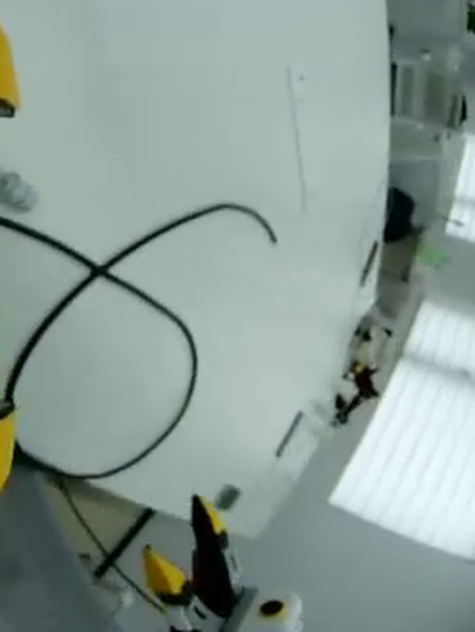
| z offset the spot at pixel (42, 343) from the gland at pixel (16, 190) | 9 centimetres |
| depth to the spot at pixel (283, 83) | 50 centimetres |
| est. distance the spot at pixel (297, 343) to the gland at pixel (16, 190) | 81 centimetres |
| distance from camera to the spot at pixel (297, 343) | 98 centimetres |
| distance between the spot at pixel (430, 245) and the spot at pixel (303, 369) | 231 centimetres |
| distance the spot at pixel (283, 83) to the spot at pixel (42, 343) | 45 centimetres |
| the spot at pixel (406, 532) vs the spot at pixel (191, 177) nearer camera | the spot at pixel (191, 177) |
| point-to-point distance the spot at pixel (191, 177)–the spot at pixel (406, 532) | 242 centimetres |
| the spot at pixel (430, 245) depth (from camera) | 290 centimetres |
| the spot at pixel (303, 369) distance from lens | 113 centimetres |
